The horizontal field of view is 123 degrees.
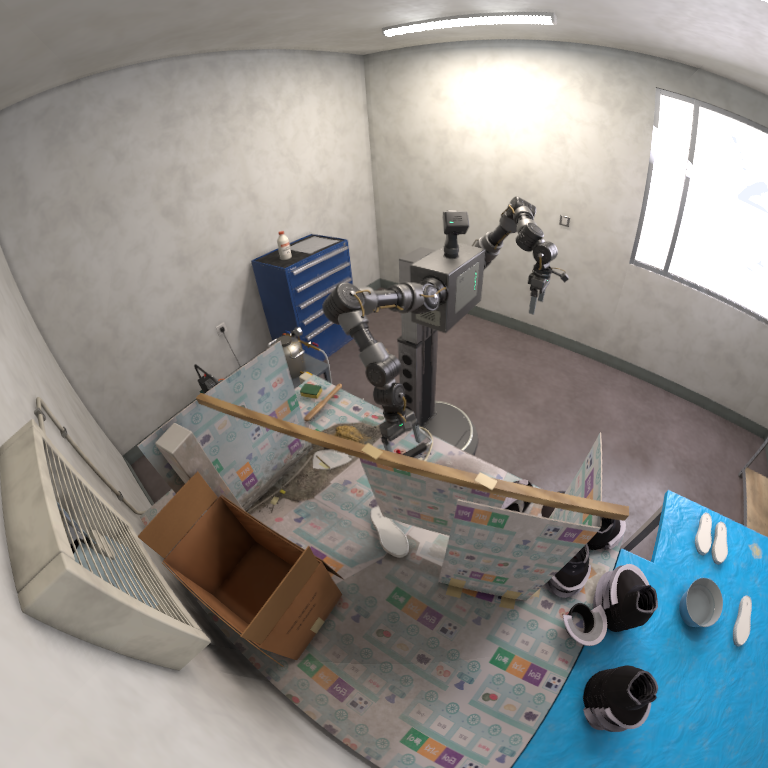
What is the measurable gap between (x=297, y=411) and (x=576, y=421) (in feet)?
6.920

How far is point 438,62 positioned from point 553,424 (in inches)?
124.03

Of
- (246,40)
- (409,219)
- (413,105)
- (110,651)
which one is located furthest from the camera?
(409,219)

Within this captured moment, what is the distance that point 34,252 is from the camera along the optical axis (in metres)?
1.258

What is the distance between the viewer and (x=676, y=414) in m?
2.350

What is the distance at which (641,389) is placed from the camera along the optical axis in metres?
2.612

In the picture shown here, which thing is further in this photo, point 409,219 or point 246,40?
point 409,219

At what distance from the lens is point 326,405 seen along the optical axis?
1665 millimetres

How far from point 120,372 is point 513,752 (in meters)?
2.901

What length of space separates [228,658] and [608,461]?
245.6 centimetres

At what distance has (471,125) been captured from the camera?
2394 mm

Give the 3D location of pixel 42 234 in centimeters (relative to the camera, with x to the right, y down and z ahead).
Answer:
(-198.7, -87.0, 125.9)

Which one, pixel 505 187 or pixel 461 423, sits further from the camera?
pixel 505 187

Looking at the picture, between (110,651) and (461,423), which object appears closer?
(110,651)

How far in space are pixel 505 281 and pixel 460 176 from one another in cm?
106.5

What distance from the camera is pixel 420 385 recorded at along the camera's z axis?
190.4 cm

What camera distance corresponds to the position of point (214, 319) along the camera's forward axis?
258.0 centimetres

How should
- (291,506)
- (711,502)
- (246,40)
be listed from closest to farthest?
(291,506) < (246,40) < (711,502)

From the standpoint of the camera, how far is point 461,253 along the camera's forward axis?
1426 millimetres

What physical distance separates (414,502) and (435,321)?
0.785m

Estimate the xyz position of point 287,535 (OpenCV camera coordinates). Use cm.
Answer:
(-34.6, 54.4, 117.0)

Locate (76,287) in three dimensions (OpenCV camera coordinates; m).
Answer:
(-1.915, -0.601, 1.581)

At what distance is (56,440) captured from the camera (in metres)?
0.785
